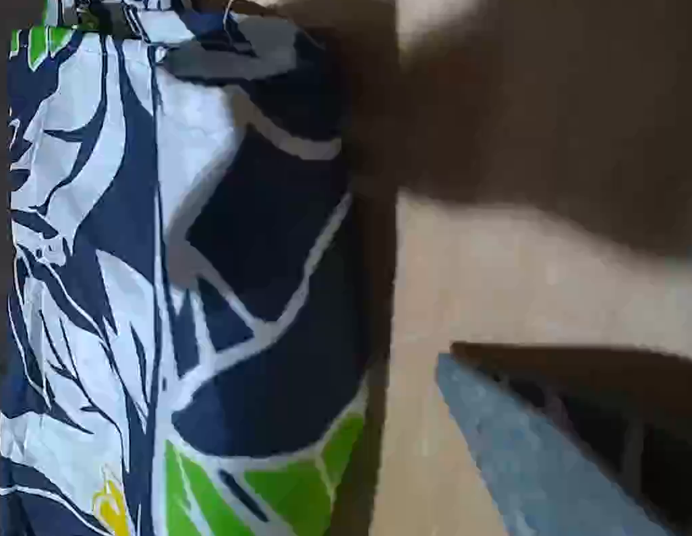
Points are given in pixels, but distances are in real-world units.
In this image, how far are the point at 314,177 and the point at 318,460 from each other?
0.07 meters

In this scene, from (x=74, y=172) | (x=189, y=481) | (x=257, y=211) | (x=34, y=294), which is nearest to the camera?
(x=257, y=211)

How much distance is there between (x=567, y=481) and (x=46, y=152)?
0.733ft

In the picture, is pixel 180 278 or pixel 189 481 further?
pixel 189 481

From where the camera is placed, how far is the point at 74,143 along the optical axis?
0.739 ft

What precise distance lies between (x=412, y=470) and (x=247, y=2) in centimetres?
11.6

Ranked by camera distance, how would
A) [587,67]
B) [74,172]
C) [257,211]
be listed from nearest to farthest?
1. [587,67]
2. [257,211]
3. [74,172]

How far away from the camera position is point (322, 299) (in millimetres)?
129

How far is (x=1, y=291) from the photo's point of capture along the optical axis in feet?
3.29

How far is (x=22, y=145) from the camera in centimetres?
26.2

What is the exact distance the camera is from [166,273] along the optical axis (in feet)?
0.41

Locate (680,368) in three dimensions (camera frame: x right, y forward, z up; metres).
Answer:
(0.044, 0.090, -0.013)

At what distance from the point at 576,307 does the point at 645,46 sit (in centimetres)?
3.9

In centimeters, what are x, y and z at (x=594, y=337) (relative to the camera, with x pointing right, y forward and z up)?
(3.6, 10.1, -1.0)

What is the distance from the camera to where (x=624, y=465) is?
0.08 metres

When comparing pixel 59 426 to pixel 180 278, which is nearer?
pixel 180 278

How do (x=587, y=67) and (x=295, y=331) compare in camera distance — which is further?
(x=295, y=331)

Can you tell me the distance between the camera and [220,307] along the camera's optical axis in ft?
0.39

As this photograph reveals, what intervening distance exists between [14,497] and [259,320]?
299 mm

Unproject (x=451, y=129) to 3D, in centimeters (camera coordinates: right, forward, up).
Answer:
(1.8, 11.1, 2.3)

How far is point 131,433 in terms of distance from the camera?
260 mm

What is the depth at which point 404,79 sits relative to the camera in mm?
117

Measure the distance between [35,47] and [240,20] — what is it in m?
0.14
